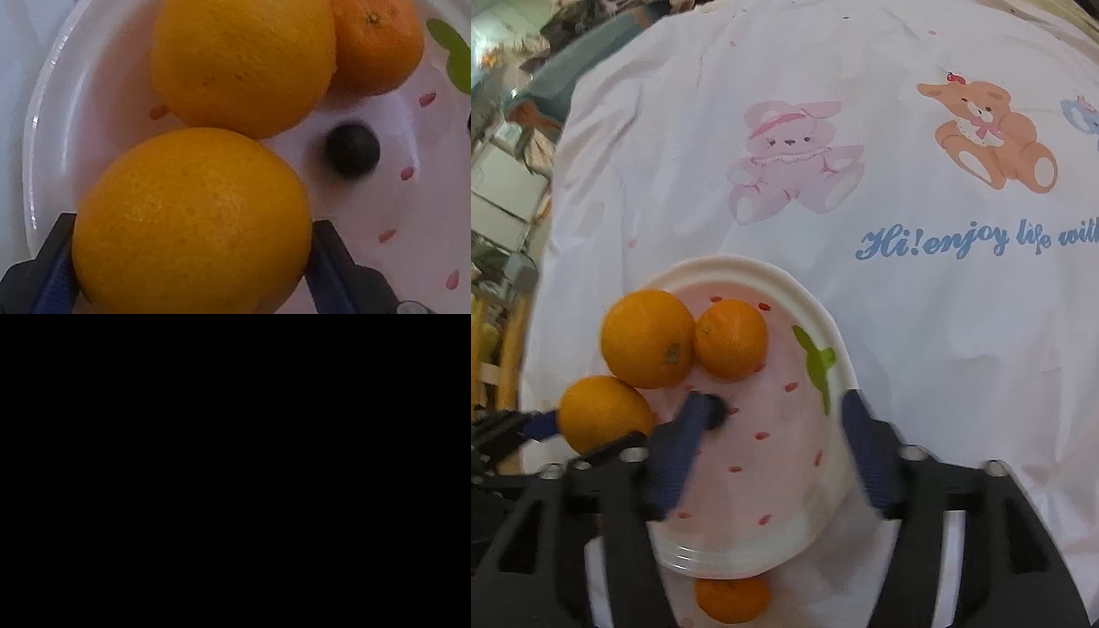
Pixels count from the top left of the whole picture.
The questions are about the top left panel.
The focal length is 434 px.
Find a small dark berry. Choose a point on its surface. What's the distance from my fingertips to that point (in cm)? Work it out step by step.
Where the fingertips would meet: pixel (193, 229), depth ≈ 13.1 cm
Small dark berry: pixel (352, 151), depth ≈ 14.6 cm
Forward = object depth − fingertip depth = 14.6 − 13.1 = 1.5 cm
Right of the fingertips ≈ 5.6 cm
Down from the fingertips ≈ -2.3 cm
Distance = √(forward² + right² + down²) = √(1.5² + 5.6² + (-2.3)²) = 6.2 cm
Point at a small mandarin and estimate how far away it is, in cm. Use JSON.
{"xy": [378, 35], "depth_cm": 13.6}
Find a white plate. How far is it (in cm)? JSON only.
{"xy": [52, 116], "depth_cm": 12.6}
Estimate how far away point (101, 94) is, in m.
0.14
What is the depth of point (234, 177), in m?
0.09
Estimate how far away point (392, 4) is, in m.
0.14
